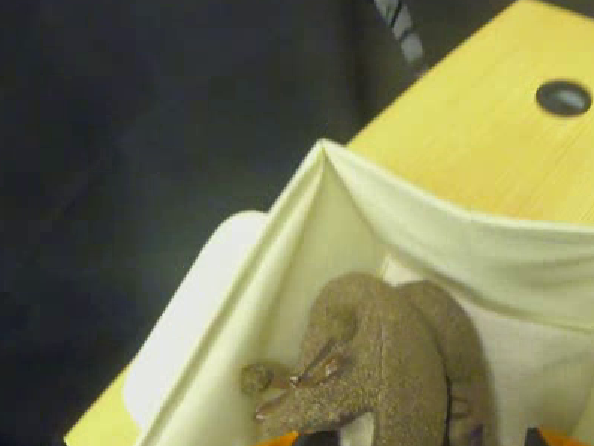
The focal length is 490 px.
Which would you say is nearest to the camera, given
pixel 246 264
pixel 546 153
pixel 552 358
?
pixel 246 264

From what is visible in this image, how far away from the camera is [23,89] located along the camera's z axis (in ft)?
1.866

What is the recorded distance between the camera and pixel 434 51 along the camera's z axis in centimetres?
86.7

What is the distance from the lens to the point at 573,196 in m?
0.366

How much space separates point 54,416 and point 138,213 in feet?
1.854

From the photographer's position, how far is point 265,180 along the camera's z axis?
92.4 cm

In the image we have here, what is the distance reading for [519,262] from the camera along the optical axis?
9.03 inches

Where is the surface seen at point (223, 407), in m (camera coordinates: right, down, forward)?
(-0.045, 0.116, 0.255)

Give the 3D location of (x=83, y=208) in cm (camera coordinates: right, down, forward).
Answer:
(-34.5, -3.0, 73.4)

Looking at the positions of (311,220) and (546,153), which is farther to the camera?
(546,153)

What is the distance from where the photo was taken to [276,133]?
0.868 m

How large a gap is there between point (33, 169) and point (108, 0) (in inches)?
11.24

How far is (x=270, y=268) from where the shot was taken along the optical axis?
10.37 inches

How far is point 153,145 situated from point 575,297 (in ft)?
2.176

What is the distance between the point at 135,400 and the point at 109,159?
1.430 ft

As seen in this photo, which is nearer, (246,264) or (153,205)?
(246,264)

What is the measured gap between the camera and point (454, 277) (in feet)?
0.987
